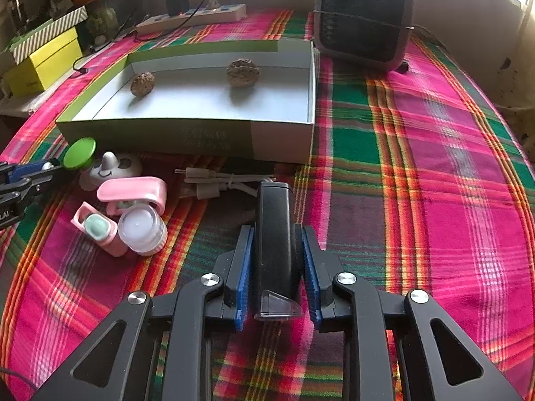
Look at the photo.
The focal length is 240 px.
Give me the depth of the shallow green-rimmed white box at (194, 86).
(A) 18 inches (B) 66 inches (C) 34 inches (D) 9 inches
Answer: (D)
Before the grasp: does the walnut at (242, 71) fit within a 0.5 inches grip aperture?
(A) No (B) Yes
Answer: (A)
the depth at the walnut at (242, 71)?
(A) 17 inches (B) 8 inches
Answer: (B)
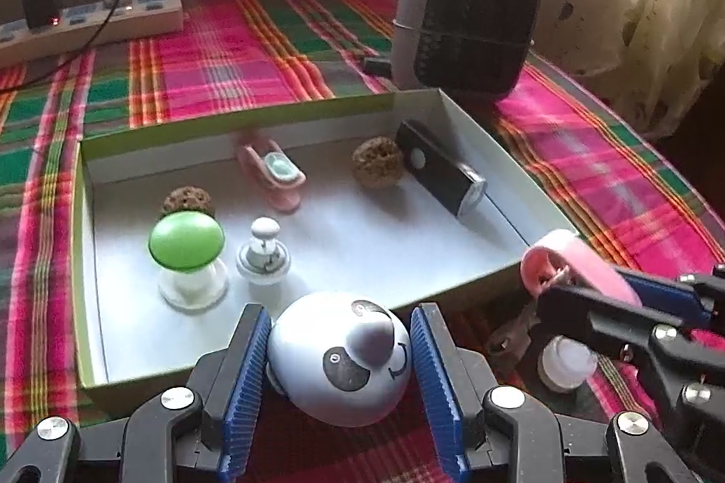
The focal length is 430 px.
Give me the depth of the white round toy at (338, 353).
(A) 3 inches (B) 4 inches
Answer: (B)
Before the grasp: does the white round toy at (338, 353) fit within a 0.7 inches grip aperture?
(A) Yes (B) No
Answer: (B)
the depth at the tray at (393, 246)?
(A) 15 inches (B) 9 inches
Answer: (B)
